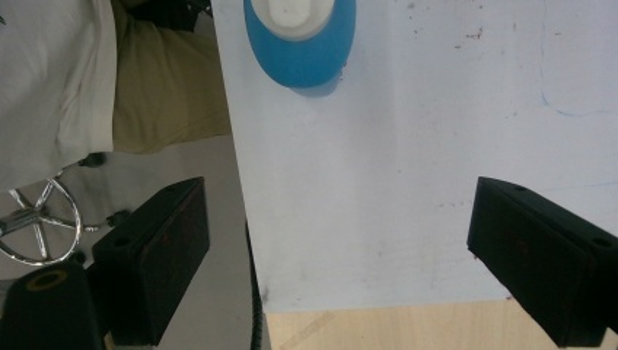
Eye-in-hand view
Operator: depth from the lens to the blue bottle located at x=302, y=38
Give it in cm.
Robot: ~12.9 centimetres
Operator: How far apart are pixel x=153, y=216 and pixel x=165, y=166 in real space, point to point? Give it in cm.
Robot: ~112.6 centimetres
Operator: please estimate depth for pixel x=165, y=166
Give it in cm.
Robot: ~110.0 centimetres
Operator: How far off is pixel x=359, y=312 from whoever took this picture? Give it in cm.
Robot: ~35.9 centimetres
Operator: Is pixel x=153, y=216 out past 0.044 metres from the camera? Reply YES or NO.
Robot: YES
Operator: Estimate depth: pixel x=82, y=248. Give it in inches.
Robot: ~46.7 inches
